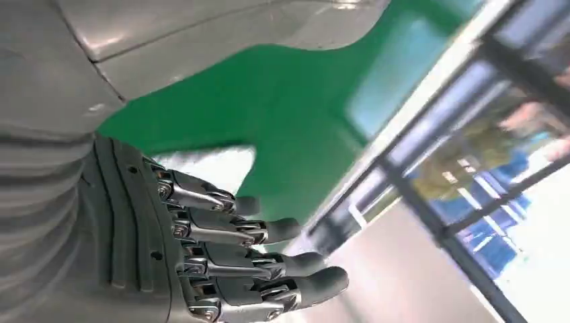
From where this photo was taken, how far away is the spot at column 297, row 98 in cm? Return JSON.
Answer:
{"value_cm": 30.1}
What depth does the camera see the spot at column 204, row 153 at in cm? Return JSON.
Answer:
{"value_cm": 29.1}
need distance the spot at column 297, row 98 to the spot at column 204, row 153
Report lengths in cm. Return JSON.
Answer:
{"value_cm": 11.0}
